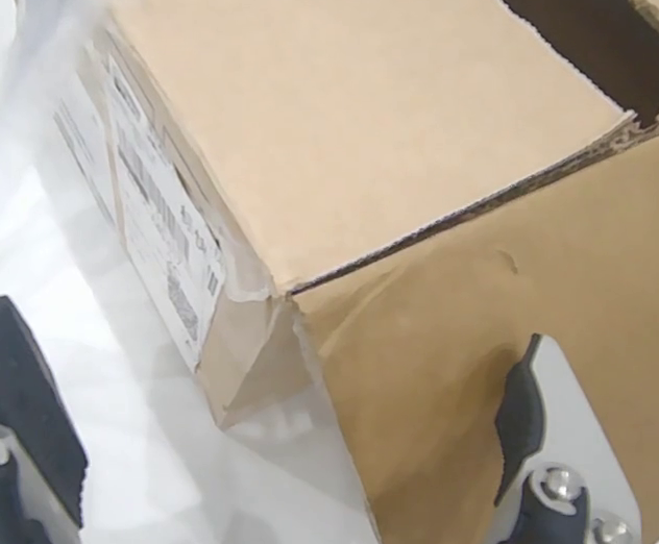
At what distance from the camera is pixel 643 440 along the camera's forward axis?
153 millimetres

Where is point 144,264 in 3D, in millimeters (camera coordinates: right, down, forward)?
(-84, -4, 221)

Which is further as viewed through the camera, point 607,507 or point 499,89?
point 499,89

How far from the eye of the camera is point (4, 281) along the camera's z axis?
24.3cm

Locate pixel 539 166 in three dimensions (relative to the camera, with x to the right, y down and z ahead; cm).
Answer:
(5.3, -2.7, 13.6)

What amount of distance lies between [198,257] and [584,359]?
0.356 feet

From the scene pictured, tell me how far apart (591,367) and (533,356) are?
0.109 feet

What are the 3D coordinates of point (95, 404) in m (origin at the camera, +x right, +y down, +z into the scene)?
(-0.115, 0.065, 0.230)

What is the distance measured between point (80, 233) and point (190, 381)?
106 millimetres

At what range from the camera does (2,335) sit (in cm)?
8.7

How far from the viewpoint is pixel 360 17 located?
0.145 metres

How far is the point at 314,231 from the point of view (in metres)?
0.112

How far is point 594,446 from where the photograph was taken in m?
0.094

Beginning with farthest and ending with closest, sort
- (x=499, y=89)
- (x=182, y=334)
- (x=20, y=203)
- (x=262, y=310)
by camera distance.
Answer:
(x=20, y=203) > (x=182, y=334) > (x=499, y=89) > (x=262, y=310)

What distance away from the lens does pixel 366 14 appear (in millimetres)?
146

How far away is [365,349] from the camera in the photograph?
0.362 feet

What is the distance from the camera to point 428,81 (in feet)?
0.460

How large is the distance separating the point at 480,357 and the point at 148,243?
133 mm

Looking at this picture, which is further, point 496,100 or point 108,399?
point 108,399

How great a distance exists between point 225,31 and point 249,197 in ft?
0.167

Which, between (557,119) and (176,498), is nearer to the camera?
(557,119)

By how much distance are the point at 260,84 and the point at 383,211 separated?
45 mm

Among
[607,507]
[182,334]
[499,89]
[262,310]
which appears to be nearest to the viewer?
[607,507]
